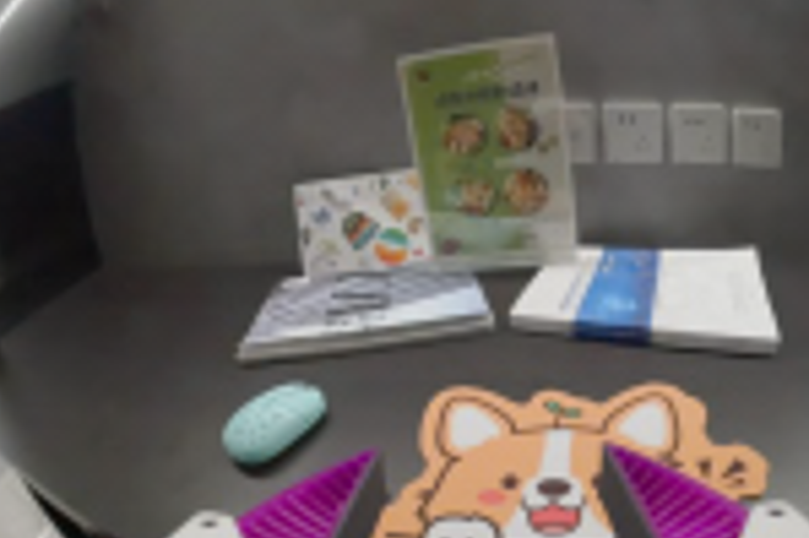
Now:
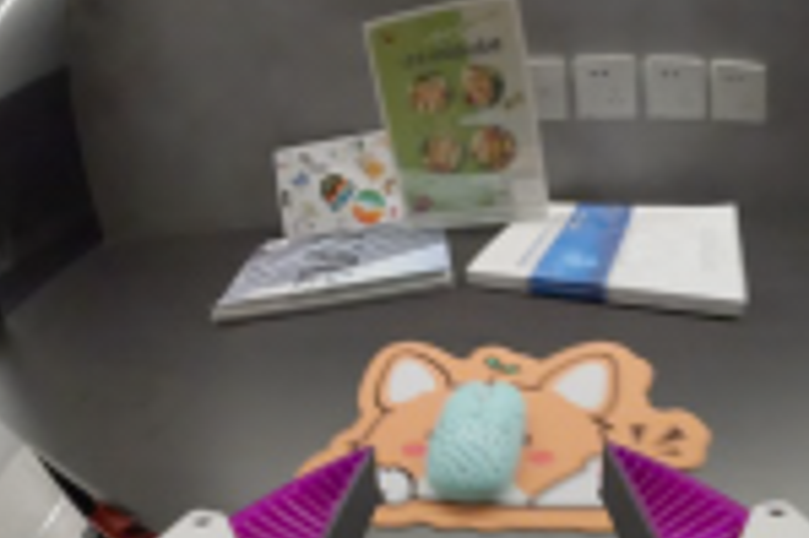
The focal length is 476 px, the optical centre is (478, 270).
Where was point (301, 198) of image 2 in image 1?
[322, 235]
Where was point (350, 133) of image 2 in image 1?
[374, 170]
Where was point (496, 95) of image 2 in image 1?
[531, 138]
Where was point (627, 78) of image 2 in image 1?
[654, 125]
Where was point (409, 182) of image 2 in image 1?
[437, 222]
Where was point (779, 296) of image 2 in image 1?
[806, 333]
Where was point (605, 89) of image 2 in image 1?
[632, 135]
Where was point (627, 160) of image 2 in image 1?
[651, 204]
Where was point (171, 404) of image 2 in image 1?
[203, 450]
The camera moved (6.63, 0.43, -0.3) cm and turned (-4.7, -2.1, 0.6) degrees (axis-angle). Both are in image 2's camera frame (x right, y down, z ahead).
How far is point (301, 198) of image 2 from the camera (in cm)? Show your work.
Same point in image 1: (322, 235)
Lens distortion: too large to triangulate
Depth ≈ 72.9 cm
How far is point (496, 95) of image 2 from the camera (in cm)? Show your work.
Same point in image 1: (531, 138)
Lens distortion: too large to triangulate
Depth ≈ 59.0 cm
